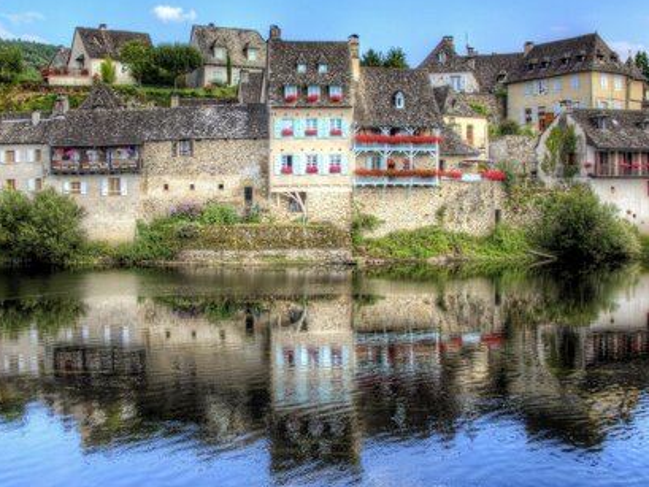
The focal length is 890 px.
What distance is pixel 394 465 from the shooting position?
17571 millimetres

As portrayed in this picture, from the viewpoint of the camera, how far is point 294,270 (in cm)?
4977

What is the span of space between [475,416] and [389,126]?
35729mm

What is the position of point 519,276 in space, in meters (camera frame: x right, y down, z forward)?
(10.27, 1.75, 47.60)

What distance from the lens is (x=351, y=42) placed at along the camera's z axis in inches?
2265

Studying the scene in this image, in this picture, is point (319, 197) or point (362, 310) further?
point (319, 197)

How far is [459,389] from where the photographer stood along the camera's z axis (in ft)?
76.5

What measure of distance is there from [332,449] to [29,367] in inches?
445

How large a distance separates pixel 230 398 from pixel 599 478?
897 cm

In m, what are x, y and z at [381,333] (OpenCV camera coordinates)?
(1.94, 3.09, 30.72)

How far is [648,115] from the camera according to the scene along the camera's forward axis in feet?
200

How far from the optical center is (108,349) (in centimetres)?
2789

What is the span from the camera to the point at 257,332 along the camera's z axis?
3101 cm

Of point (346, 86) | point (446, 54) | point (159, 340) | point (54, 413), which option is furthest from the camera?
point (446, 54)

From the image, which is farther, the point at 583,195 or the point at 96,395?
the point at 583,195

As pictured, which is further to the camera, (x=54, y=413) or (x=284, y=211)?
(x=284, y=211)

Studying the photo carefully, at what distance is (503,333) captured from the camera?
31.0m

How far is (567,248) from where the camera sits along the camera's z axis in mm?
55062

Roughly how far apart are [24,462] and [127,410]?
3831mm

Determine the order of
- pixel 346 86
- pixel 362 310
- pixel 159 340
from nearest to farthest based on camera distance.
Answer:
1. pixel 159 340
2. pixel 362 310
3. pixel 346 86

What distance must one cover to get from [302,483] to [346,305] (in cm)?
2052

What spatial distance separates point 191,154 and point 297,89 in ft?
25.7

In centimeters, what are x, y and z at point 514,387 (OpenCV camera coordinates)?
(495, 375, 2358)
